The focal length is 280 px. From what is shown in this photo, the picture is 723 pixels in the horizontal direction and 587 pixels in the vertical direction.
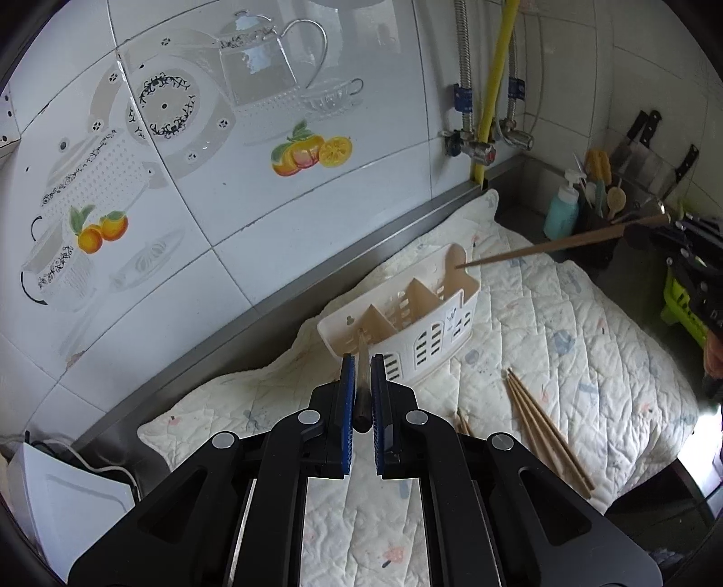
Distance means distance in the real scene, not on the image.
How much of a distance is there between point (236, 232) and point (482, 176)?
1.438 ft

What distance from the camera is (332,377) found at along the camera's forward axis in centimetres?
39.0

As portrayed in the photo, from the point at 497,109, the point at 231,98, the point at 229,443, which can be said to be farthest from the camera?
the point at 497,109

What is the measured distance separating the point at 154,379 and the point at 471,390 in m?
0.451

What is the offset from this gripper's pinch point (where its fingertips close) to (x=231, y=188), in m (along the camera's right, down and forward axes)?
(-0.136, -0.142, 0.120)

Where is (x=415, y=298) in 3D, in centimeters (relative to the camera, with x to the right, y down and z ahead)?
(6.2, 0.8, 32.9)

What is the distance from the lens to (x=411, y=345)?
27.8 centimetres

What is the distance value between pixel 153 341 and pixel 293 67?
362 millimetres

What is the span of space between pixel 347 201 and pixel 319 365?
241mm

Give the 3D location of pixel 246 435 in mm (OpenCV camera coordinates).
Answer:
(-175, 214, 347)

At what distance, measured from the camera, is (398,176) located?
0.378 meters

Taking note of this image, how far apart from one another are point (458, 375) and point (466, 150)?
1.109ft

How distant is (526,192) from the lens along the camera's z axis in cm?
56.4

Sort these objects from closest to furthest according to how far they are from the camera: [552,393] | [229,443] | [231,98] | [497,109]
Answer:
[229,443]
[231,98]
[552,393]
[497,109]

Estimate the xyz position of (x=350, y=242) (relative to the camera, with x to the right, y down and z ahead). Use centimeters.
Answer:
(-1.9, -7.2, 39.9)

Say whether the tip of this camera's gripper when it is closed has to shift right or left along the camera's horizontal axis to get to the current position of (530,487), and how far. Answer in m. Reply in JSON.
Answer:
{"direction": "right", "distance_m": 0.043}

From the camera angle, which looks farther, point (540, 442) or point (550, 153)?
point (550, 153)

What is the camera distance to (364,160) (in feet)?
1.077

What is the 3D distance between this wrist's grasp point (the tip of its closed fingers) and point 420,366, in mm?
221

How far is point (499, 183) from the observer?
495mm

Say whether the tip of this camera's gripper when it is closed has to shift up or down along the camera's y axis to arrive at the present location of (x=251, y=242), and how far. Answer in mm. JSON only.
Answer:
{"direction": "up", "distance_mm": 92}

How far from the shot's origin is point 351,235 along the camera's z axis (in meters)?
0.392

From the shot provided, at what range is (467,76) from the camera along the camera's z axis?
10.91 inches

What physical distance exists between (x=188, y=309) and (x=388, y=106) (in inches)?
14.01

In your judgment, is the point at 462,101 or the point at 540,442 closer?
the point at 540,442

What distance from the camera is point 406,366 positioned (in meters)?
0.307

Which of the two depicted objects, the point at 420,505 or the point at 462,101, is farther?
the point at 462,101
